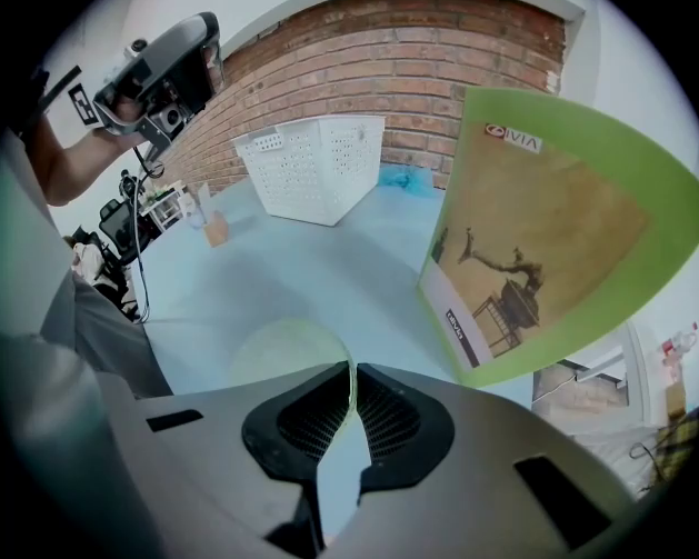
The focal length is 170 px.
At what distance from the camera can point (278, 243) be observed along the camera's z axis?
332mm

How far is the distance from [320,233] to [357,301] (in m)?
0.18

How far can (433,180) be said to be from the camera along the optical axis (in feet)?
1.61

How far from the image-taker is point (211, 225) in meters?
0.32

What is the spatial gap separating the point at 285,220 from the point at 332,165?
0.619ft

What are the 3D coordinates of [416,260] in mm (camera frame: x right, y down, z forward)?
(114, -33, 276)

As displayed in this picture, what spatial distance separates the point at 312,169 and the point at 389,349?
11.91 inches

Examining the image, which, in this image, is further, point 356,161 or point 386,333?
point 356,161

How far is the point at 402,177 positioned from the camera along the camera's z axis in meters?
0.48

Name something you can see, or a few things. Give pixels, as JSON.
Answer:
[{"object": "pale green see-through cup", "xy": [288, 349]}]

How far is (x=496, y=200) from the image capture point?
87 mm

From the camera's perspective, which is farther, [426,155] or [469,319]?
[426,155]

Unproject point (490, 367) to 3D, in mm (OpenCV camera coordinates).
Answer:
(126, 78, 113)

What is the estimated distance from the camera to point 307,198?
1.037ft

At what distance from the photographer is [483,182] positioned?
0.09 meters

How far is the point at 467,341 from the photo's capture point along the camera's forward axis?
14.4 cm

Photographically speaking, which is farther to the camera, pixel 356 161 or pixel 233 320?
pixel 356 161

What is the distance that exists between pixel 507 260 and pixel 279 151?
35.5 centimetres
